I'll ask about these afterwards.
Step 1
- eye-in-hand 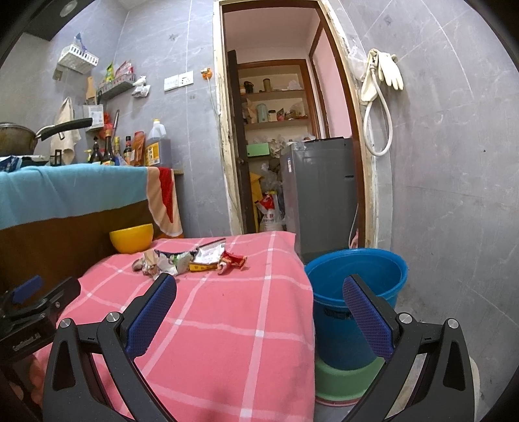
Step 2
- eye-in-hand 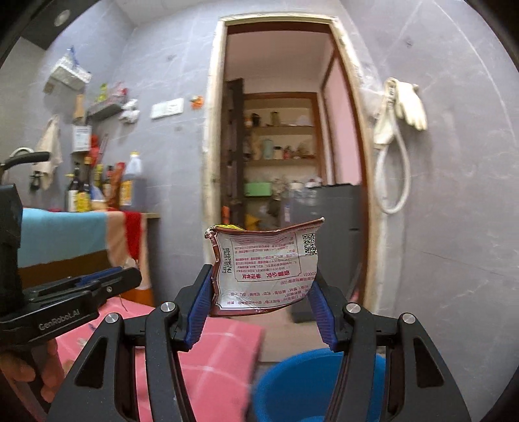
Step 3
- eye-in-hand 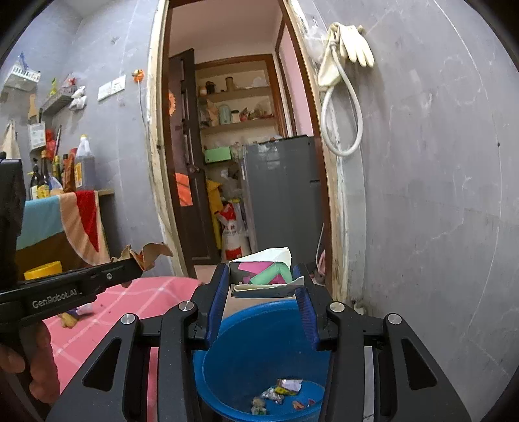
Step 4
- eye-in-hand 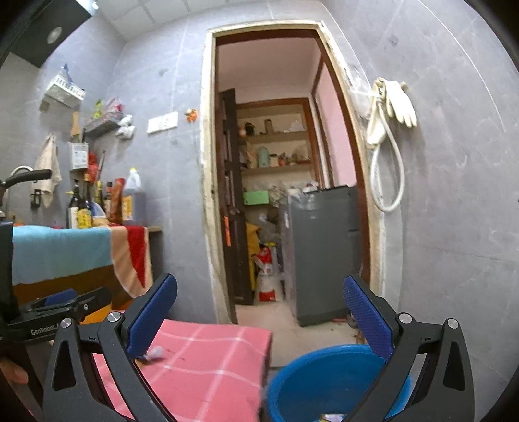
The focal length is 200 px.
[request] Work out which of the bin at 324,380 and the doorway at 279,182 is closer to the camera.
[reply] The bin
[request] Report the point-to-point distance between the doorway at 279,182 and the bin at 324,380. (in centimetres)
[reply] 190.1 cm
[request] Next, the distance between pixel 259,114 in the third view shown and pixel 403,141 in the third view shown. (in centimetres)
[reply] 171.4 cm
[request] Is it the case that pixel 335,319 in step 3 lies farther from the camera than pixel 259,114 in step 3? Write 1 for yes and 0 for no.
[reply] 0
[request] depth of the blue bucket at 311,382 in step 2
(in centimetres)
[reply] 34.0 cm
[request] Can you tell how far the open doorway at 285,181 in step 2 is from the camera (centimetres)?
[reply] 198.8 cm
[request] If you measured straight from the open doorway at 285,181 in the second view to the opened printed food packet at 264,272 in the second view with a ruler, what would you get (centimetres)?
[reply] 194.3 cm
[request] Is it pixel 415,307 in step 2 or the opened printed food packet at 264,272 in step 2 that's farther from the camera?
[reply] Pixel 415,307 in step 2
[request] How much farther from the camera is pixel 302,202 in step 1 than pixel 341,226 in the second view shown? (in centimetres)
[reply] 17.3 cm
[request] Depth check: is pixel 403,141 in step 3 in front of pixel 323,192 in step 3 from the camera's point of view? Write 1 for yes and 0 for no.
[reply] 1
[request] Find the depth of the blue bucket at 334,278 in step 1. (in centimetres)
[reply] 53.7 cm
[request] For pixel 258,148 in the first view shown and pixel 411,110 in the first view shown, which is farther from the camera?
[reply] Pixel 258,148 in the first view shown
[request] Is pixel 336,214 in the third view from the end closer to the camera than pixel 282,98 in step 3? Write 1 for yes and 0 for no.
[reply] 1
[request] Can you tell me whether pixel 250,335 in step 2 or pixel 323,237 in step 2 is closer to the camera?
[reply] Pixel 250,335 in step 2
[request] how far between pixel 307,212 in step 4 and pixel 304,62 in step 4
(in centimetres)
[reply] 162.0 cm
